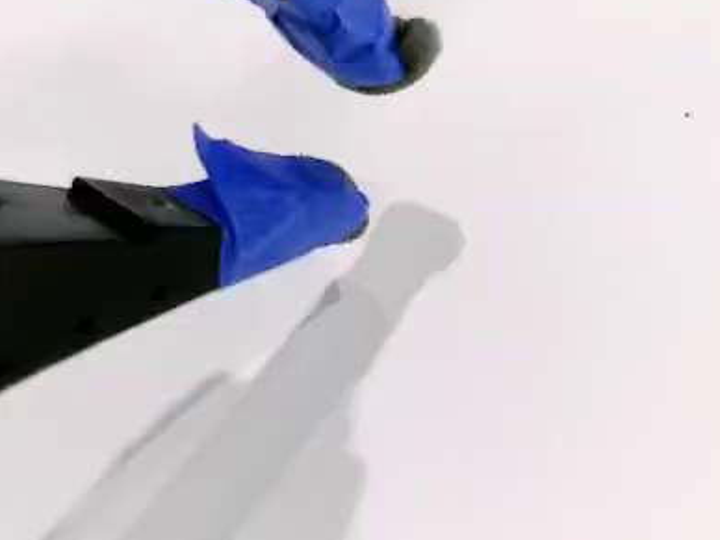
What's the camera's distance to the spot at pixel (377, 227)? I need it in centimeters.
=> 15.0 cm
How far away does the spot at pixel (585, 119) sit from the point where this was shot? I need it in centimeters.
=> 14.1 cm
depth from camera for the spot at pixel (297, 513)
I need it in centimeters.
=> 13.6 cm
